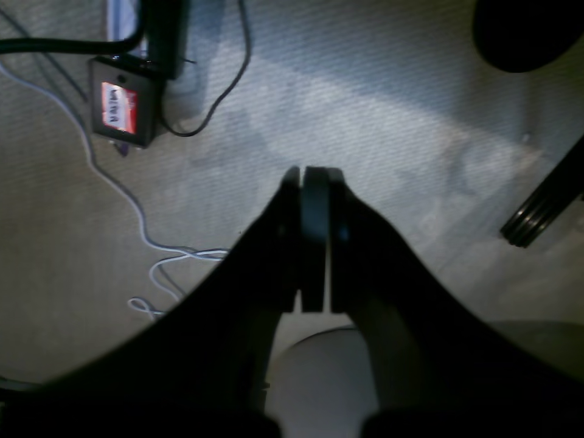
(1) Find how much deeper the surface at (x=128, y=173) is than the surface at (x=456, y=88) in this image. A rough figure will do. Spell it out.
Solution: Five centimetres
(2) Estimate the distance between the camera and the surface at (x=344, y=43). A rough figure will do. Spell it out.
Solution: Twenty-two centimetres
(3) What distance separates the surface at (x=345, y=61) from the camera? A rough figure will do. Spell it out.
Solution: Twenty-three centimetres
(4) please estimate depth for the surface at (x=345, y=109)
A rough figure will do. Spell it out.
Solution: Twenty-five centimetres
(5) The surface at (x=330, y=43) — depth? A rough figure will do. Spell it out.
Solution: Twenty-two centimetres
